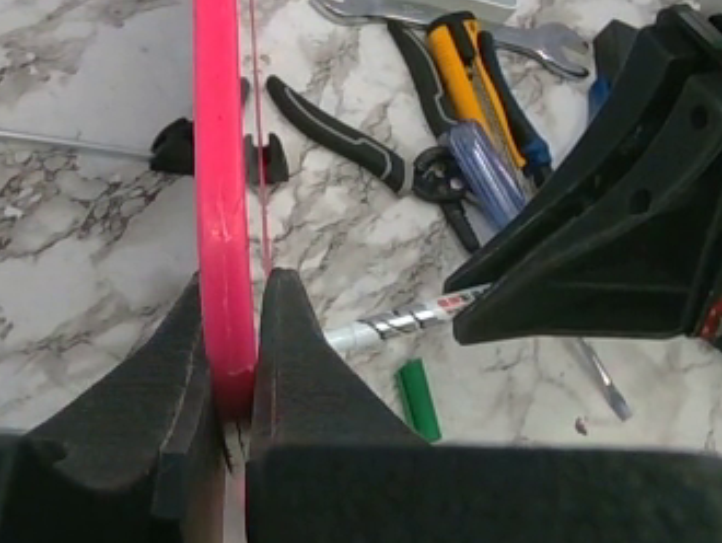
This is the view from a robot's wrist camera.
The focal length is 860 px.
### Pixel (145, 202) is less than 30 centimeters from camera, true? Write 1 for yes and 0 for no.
0

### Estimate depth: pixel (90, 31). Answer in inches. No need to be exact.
About 18 inches.

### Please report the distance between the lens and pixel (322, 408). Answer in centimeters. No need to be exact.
9 centimeters, roughly.

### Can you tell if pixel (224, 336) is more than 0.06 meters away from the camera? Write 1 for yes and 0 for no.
1

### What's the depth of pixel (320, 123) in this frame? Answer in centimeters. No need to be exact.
Roughly 49 centimeters.

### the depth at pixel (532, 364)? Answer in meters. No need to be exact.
Somewhere near 0.50 meters.

